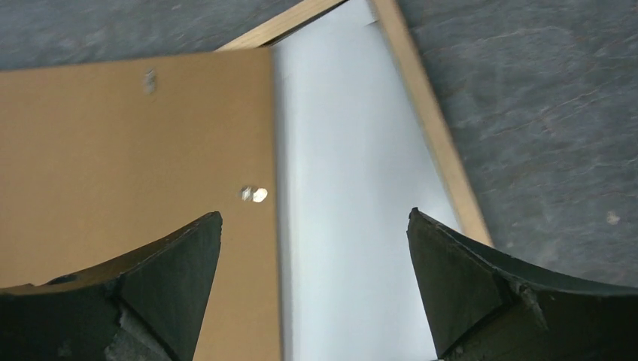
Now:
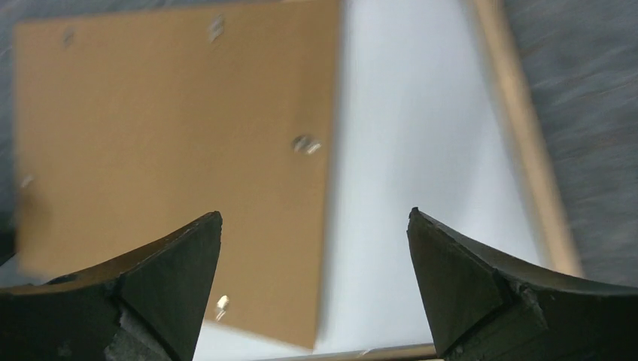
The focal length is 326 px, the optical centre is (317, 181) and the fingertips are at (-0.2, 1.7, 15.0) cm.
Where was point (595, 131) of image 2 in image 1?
[515, 162]
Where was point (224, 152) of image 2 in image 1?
[175, 202]
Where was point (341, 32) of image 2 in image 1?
[277, 81]
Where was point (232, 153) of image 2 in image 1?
[183, 203]
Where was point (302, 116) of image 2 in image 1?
[247, 165]
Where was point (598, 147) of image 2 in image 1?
[520, 176]
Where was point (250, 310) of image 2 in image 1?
[213, 339]
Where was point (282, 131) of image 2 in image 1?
[230, 181]
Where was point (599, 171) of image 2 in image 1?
[522, 199]
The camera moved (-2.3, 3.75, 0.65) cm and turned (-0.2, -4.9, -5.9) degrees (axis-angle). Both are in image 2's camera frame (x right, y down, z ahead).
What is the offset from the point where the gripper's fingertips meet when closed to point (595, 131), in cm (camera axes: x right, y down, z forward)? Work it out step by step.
Same point in image 1: (515, 162)
Lens distortion: small
Corrected for the turn = (515, 162) rotated by (0.2, 4.9, 5.9) degrees = (556, 183)
Disparity in y = 183 − 131 = 52 px
Pixels from centre = 183 − 181 = 2 px
Depth = (focal length × move down − pixels from centre × move ahead) ÷ disparity = (326 × 3.75 − 2 × 0.65) ÷ 52 = (1222.5 − 1.3) ÷ 52 = 1221.2 ÷ 52 = 23.5 cm
Right of the camera ≈ 20.3 cm
Down from the camera ≈ -3.7 cm
Offset = (right, down, depth) − fingertips = (20.3, -3.7, 23.5) − (-0.2, 1.7, 15.0) = (20.5, -5.4, 8.5) cm
Between the fingers? no
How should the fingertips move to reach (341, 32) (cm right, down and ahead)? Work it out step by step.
Same point in image 1: (277, 81)
Lens distortion: small
Corrected for the turn = (277, 81) rotated by (0.2, 4.9, 5.9) degrees = (315, 78)
Disparity in y = 78 − 32 = 46 px
Pixels from centre = 78 − 181 = -103 px
Depth = (focal length × move down − pixels from centre × move ahead) ÷ disparity = (326 × 3.75 − (-103) × 0.65) ÷ 46 = (1222.5 − (-66.95)) ÷ 46 = 1289.45 ÷ 46 = 28.0 cm
Right of the camera = (x − centre x) × depth ÷ focal length = (341 − 317) × 28.0 ÷ 326 = 2.1 cm
Down from the camera = (y − centre y) × depth ÷ focal length = (32 − 181) × 28.0 ÷ 326 = -12.8 cm
Offset = (right, down, depth) − fingertips = (2.1, -12.8, 28.0) − (-0.2, 1.7, 15.0) = (2.3, -14.5, 13.0) cm
Between the fingers? no
